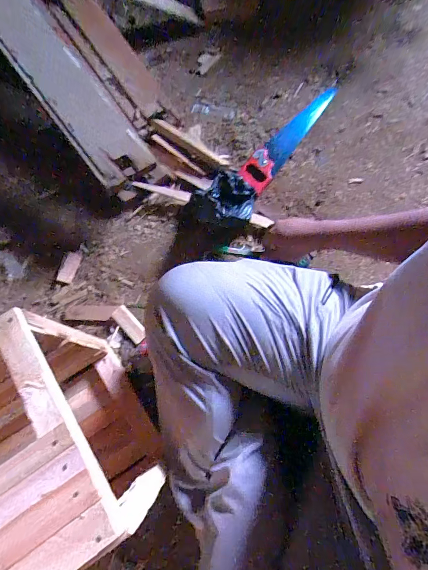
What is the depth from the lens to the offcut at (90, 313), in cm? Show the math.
Edges: (64, 312), (113, 312)
Physical span parallel to the image plane: about 11.8 cm
Span in the image = 113 - 64 = 49 px
Focal length: about 310 px
Distance = focal length * physical span / span in the image = 310 * 11.8 / 49 = 74.7 cm
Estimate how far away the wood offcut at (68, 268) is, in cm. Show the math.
Edges: (77, 251), (65, 284)
Physical span parallel to the image plane: about 9.2 cm
Span in the image = sqrt((77 - 65)^2 + (284 - 251)^2) = 35 px
Distance = focal length * physical span / span in the image = 310 * 9.2 / 35 = 81.5 cm
